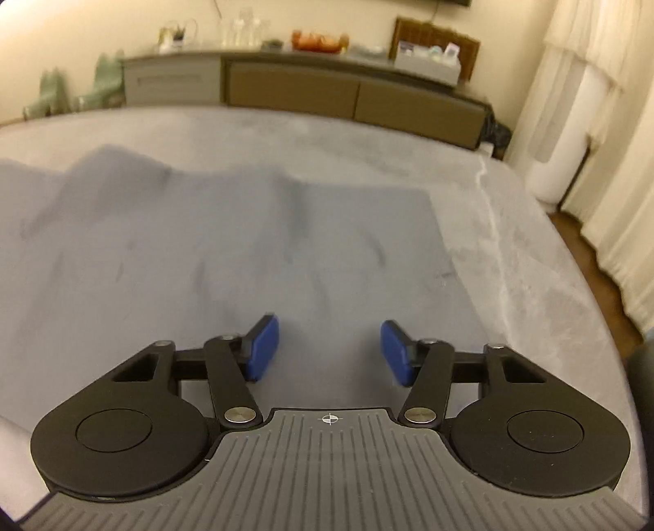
### Compute the depth of the trousers at pixel (204, 253) in camera coordinates. Roughly is fine. Answer in a sentence.
Its depth is about 0.19 metres.

### What is the distance between the camera and the white cylinder at pixel (563, 163)? Roughly is fine. Tell me briefly.
Roughly 1.12 metres.

### What depth would a depth sensor at the camera report for the long sideboard at pixel (327, 94)? Roughly is fine. Answer in a sentence.
It's 1.13 metres away.

### Depth of point (286, 76) minus depth of point (266, 257)? Roughly is fine. Answer in a sentence.
Point (286, 76) sits 0.88 metres further back.

### i need the depth for point (269, 270)
Roughly is fine. Tell me briefly.
0.19 metres, roughly.

### How far is point (579, 217) from where the picture was taken? Roughly is fine. Tell me briefly.
1.27 metres from the camera.

### How much farther than point (219, 467) is point (433, 35) from the camera? Roughly is fine. Tell me briefly.
1.10 metres farther.

### How far is point (490, 150) from where the picture was taken? Roughly is fine. Tell me briefly.
About 1.34 metres from the camera.

